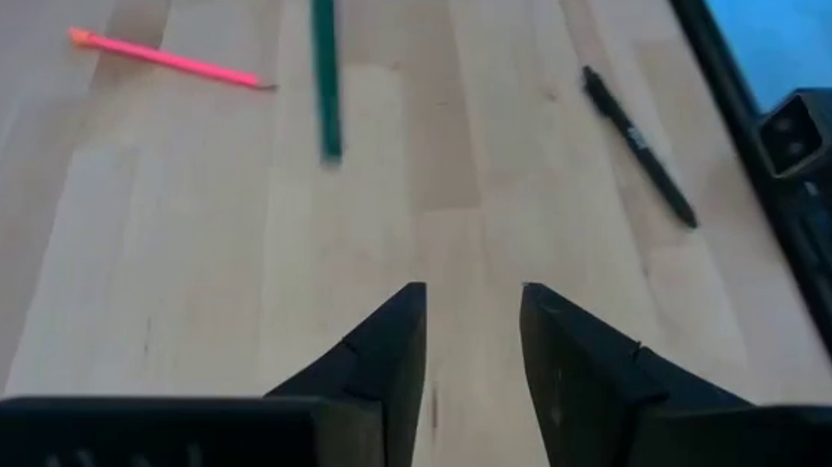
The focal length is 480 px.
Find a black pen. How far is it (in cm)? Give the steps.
Pixel: (595, 88)
Endpoints: (583, 72), (694, 226)
Span in the image = √((694 - 583)² + (226 - 72)²) = 190 px
Actual span ≈ 14.1 cm
Distance = focal length · actual span / span in the image = 480 · 14.1 / 190 = 35.6 cm
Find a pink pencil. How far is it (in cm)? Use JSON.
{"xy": [83, 37], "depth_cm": 38.3}
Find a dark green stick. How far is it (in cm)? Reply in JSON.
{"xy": [321, 48], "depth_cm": 38.5}
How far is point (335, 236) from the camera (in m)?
0.312
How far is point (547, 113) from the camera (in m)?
0.358
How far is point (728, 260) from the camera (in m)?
0.307
